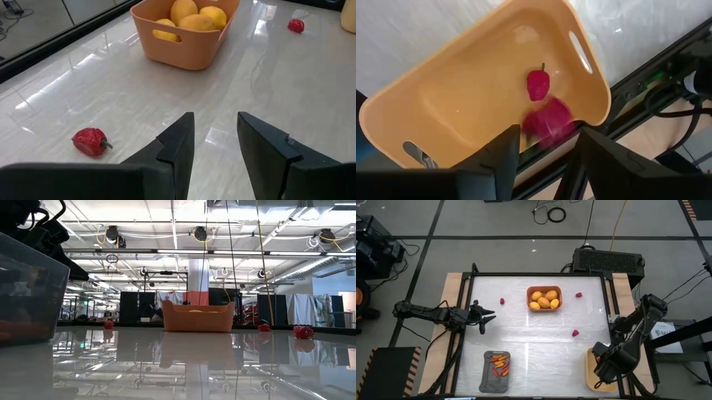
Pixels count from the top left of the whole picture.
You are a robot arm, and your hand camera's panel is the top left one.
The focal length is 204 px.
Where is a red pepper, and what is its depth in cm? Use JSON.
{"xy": [90, 141], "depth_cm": 21.5}
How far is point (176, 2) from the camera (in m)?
0.417
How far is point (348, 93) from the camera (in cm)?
33.3
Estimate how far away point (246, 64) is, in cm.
37.2
